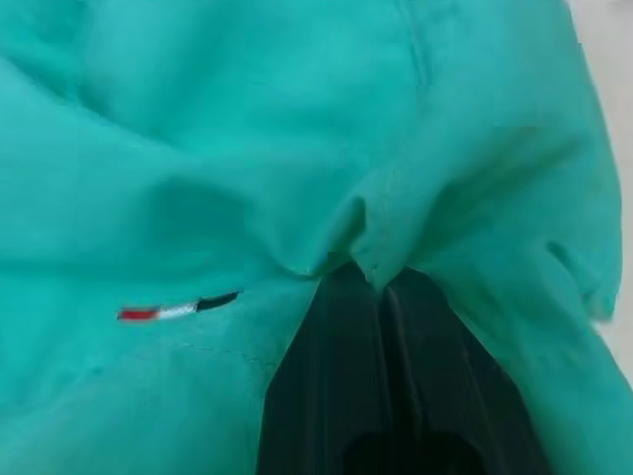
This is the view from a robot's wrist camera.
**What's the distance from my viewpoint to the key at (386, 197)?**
I can't answer that: there isn't a key in the photo.

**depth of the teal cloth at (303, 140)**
10 cm.

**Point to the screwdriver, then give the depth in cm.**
There isn't a screwdriver in this view.

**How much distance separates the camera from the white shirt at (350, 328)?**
I can't see the white shirt here.

